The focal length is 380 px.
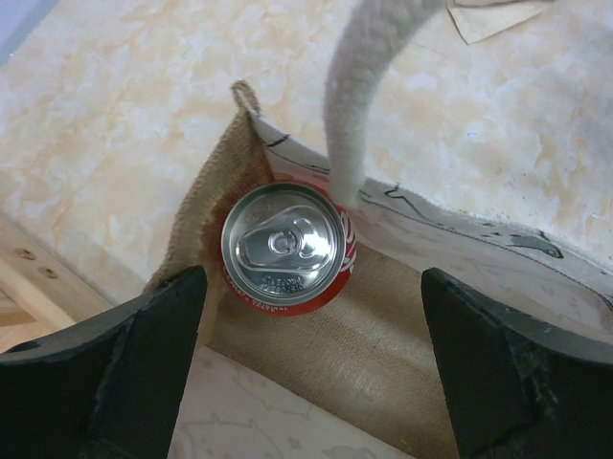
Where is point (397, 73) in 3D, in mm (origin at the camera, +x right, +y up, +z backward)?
(68, 125, -295)

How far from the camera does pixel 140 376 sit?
9.5 cm

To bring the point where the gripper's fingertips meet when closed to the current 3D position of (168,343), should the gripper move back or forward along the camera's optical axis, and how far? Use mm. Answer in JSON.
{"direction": "back", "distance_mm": 37}

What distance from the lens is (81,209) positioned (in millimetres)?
287

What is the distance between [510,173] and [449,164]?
46mm

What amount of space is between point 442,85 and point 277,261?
22.1cm

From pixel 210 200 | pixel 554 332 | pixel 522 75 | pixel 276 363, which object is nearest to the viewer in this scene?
pixel 554 332

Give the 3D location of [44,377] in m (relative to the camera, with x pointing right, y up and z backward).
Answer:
(-0.045, -0.025, -0.062)

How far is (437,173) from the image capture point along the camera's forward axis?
0.929 ft

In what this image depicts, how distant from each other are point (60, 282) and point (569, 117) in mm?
390

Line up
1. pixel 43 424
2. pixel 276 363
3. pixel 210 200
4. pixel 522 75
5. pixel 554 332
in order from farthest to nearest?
pixel 522 75 → pixel 276 363 → pixel 210 200 → pixel 554 332 → pixel 43 424

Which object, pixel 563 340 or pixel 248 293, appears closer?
pixel 563 340

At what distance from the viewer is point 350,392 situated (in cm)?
26.0

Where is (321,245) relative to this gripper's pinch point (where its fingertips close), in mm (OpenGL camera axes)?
(3, 13, -6)

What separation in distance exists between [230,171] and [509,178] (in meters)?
0.227

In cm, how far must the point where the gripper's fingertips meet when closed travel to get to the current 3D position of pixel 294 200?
3.4

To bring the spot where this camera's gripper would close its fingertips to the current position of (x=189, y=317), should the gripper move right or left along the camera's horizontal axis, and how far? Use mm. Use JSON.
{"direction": "left", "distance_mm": 44}

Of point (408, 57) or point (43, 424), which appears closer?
point (43, 424)

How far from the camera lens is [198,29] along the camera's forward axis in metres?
0.306

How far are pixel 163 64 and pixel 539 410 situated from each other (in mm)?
331

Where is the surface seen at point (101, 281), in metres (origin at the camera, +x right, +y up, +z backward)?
(-0.158, -0.039, -0.278)

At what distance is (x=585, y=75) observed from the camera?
290mm

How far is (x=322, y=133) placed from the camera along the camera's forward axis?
29.1 cm

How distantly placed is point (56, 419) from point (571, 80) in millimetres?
368

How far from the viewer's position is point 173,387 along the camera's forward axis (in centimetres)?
11.7

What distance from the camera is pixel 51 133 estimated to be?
29.7 centimetres

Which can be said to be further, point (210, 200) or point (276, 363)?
point (276, 363)
